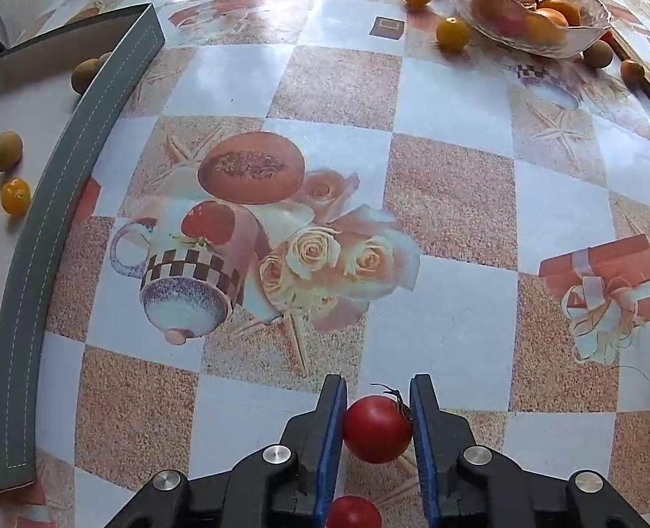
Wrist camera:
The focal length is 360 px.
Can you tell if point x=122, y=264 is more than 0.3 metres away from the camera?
nope
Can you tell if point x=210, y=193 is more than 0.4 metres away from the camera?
nope
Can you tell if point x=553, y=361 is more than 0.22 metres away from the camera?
nope
